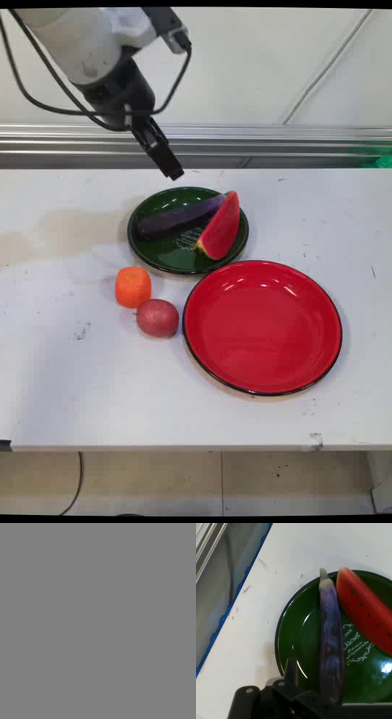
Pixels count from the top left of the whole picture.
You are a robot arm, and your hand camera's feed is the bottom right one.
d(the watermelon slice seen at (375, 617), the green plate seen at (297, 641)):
13.2 cm.
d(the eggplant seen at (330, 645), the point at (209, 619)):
31.3 cm.
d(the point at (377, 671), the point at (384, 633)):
7.0 cm.
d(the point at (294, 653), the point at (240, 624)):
11.0 cm.
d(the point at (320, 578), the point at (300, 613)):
6.5 cm.
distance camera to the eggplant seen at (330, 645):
35.2 cm.
